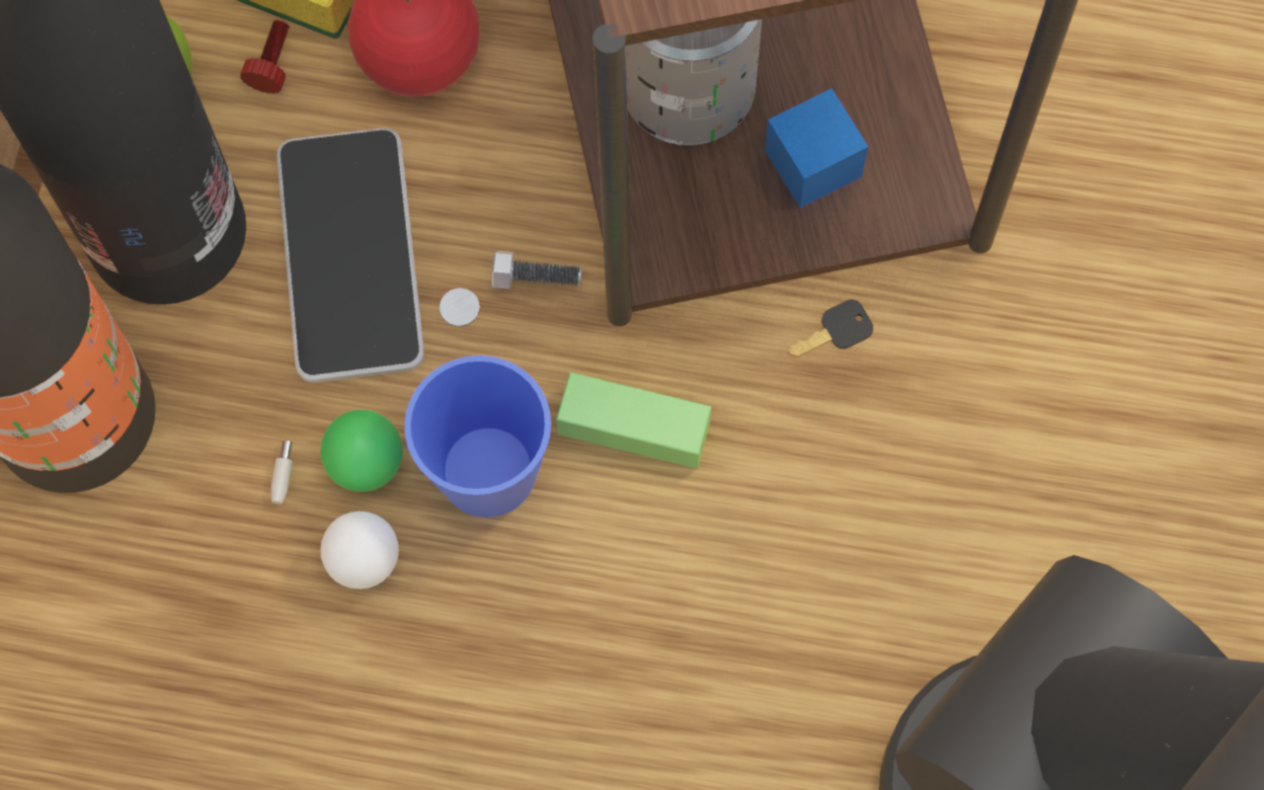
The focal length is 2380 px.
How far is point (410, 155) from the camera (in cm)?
131.5
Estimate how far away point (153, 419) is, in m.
1.264
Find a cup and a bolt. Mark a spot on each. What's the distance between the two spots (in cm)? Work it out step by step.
Cup: at (479, 433), depth: about 125.9 cm
Bolt: at (530, 272), depth: about 127.7 cm
Gap in the image plane: about 9.0 cm
Depth gap = 127.7 - 125.9 = 1.8 cm
Distance = sqrt(gap in the image plane^2 + depth gap^2) = sqrt(9.0^2 + 1.8^2) = 9.2 cm
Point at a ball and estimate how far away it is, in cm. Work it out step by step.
Position in the image: (359, 550)
Opposite edges: (321, 550), (398, 550)
Size in the image = 398 - 321 = 77 px
Real size: about 3.9 cm
Depth = focal length * real size / size in the image = 2380 * 3.9 / 77 = 120.5 cm
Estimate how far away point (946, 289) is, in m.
1.287
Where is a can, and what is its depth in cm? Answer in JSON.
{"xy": [693, 83], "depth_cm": 122.9}
